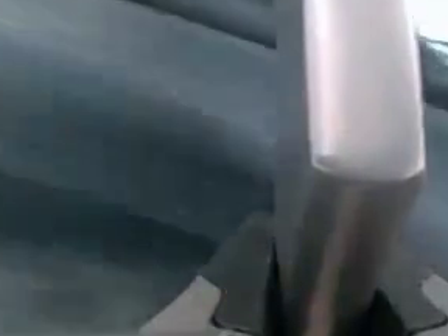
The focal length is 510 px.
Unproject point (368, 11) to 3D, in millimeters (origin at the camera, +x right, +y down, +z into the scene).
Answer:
(18, -19, 61)

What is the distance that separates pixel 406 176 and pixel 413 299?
19 millimetres

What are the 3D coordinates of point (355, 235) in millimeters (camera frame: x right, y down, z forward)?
(16, 8, 62)

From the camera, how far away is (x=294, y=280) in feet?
0.239

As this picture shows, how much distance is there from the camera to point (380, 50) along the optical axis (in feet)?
0.195

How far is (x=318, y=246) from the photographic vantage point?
65mm

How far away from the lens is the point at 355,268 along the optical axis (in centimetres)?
6.6

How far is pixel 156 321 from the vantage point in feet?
0.202

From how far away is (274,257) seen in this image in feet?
0.271

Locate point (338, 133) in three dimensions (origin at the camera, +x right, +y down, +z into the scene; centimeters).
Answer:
(1.3, -0.4, 5.8)

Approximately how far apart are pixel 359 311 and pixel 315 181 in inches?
1.00

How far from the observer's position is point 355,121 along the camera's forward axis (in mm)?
58

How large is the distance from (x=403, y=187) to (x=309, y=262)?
0.017 meters

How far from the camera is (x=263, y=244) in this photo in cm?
8.6

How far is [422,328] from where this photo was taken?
0.059 metres
